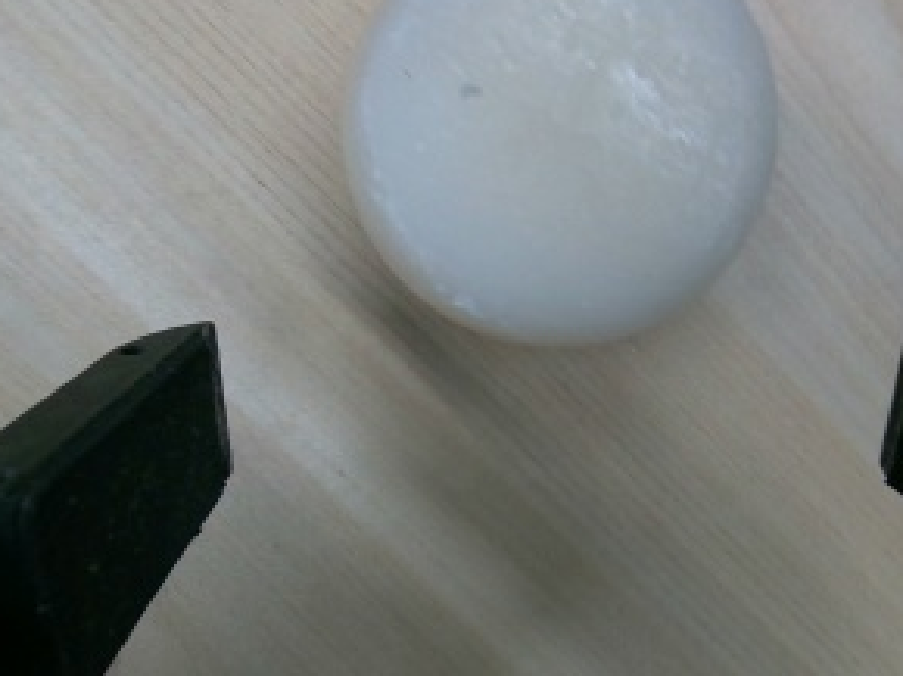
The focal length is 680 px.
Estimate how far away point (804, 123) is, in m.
0.133
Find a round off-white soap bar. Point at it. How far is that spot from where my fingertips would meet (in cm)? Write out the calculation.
Where the fingertips would meet: pixel (547, 353), depth ~ 11.2 cm
Round off-white soap bar: pixel (562, 123), depth ~ 9.2 cm
Ahead = object depth - fingertip depth = 9.2 - 11.2 = -2.0 cm
Right of the fingertips ~ 0.0 cm
Down from the fingertips ~ -3.3 cm
Total distance = sqrt(ahead**2 + right**2 + down**2) = sqrt((-2.0)**2 + 0.0**2 + (-3.3)**2) = 3.9 cm
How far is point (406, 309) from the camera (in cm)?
13.0
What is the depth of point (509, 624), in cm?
13.7
